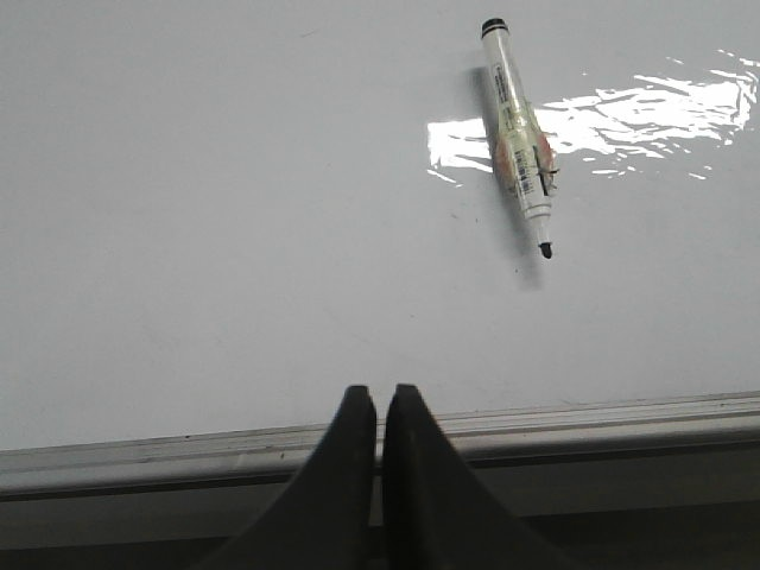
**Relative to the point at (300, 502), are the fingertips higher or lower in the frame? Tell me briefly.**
In the frame, the fingertips appear higher than the point at (300, 502).

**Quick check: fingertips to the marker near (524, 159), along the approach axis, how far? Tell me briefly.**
I'd say 201 mm.

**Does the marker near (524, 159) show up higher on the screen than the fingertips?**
Yes.

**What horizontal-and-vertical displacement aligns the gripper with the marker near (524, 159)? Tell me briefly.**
You'd go 77 mm right and 15 mm up.

